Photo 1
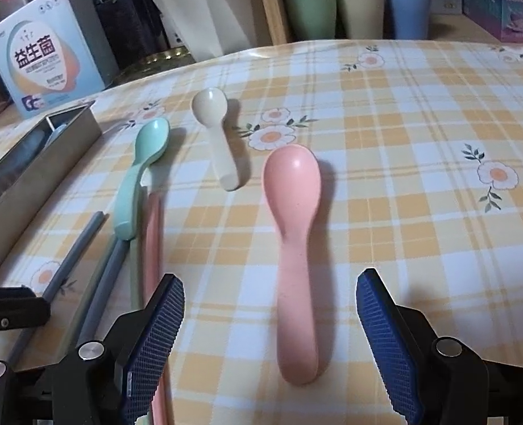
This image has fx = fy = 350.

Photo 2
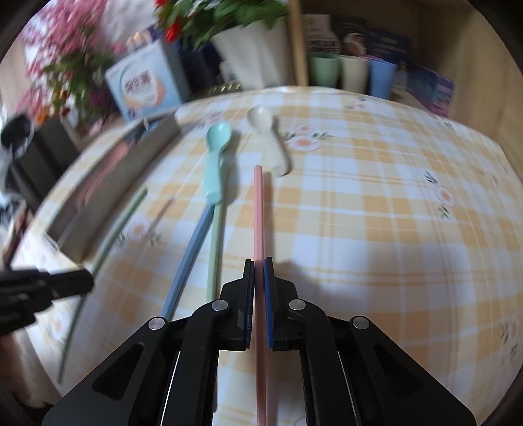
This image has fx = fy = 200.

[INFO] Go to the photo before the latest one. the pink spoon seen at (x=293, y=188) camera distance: 0.214 metres.
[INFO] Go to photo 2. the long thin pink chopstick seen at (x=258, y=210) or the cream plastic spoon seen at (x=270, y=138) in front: The long thin pink chopstick.
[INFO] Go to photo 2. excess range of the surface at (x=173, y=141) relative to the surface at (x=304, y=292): 0.177 metres.
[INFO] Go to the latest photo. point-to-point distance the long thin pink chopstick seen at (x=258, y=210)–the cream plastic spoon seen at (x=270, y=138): 0.097 metres.
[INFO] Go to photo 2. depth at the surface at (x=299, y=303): 0.080 metres.
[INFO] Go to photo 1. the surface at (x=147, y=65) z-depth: 0.668 metres.
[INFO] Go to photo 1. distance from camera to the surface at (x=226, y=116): 0.332 metres.
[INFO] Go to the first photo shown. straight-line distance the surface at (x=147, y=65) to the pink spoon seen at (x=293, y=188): 0.602 metres.
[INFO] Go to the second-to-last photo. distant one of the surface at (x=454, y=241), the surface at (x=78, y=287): The surface at (x=78, y=287).
